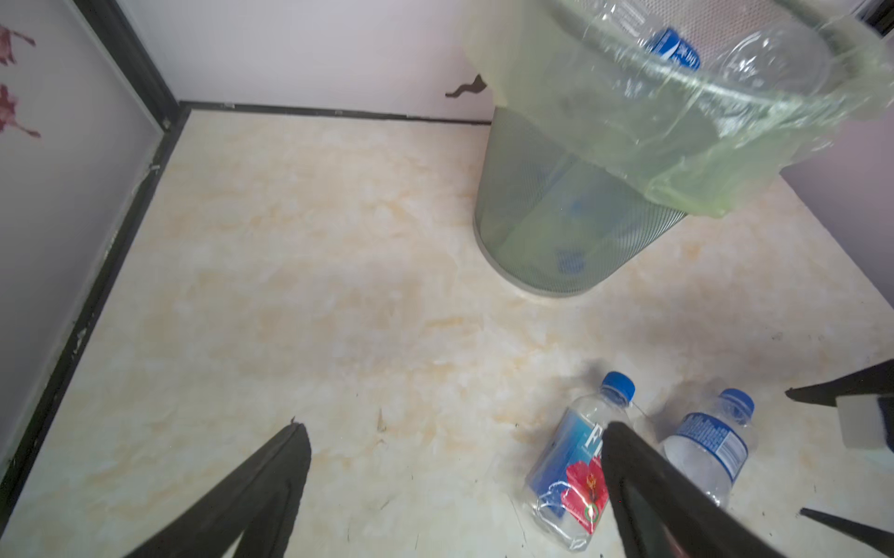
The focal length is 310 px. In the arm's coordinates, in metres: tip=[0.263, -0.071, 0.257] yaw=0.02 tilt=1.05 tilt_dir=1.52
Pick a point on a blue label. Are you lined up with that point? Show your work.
Blue label: pixel (703, 428)
Going straight down, the gripper lands at: (419, 472)
Offset right in the picture ≈ 0.281 m
Offset up in the picture ≈ 0.031 m
Picture right, in the arm's axes = (cos(yaw), sin(yaw)) = (cos(0.02), sin(0.02)) = (1.000, 0.020)
Picture up, in the arm's axes = (-sin(yaw), cos(yaw)) = (-0.020, 1.000)
Move = offset right × picture right + offset up × picture up = 0.281 × (1.000, 0.020) + 0.031 × (-0.020, 1.000) = (0.280, 0.037) m
Goal = tip + move = (0.263, -0.071) + (0.280, 0.037) = (0.543, -0.034) m
Distance to move = √(0.280² + 0.037²) = 0.282 m
Lined up (within 0.02 m)? 0.282 ≥ 0.02, so no
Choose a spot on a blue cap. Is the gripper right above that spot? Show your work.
Blue cap: pixel (737, 396)
Going straight down, the gripper lands at: (419, 472)
Offset right in the picture ≈ 0.352 m
Offset up in the picture ≈ 0.065 m
Picture right, in the arm's axes = (cos(yaw), sin(yaw)) = (cos(0.02), sin(0.02)) = (1.000, 0.020)
Picture up, in the arm's axes = (-sin(yaw), cos(yaw)) = (-0.020, 1.000)
Move = offset right × picture right + offset up × picture up = 0.352 × (1.000, 0.020) + 0.065 × (-0.020, 1.000) = (0.351, 0.072) m
Goal = tip + move = (0.263, -0.071) + (0.351, 0.072) = (0.614, 0.001) m
Distance to move = √(0.351² + 0.072²) = 0.358 m
Lined up (within 0.02 m)? 0.358 ≥ 0.02, so no
